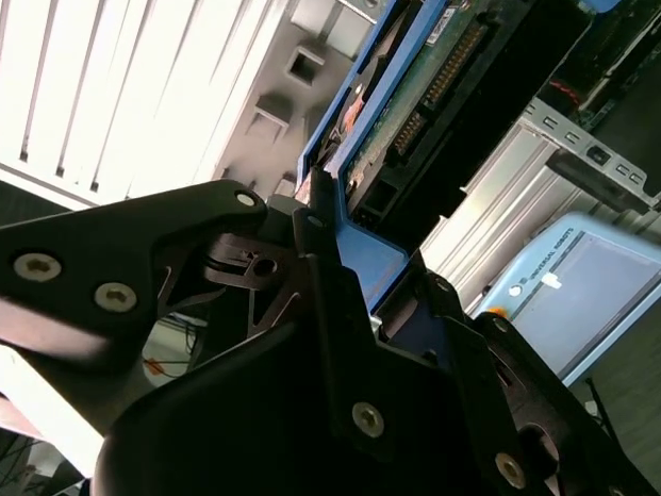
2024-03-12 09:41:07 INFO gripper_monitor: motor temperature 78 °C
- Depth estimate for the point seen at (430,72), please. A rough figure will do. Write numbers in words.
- twelve centimetres
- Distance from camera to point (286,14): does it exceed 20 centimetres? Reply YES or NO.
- YES
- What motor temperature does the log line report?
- The log line reports a motor temperature of 78 °C.
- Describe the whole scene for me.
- A black gripper with visible screws fills the lower part of the view, with its fingers at a blue piece of computer hardware that has a circuit board and connectors. Pale metal panels are behind it, and a light blue device with a screen lies on the right. The background is partly dark, with some cables and other clutter.
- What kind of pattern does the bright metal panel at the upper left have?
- It has long, straight parallel lines running along it.
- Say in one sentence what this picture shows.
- A black robotic gripper is reaching toward a blue-framed piece of computer hardware, with metal panels and a tablet-like screen nearby.
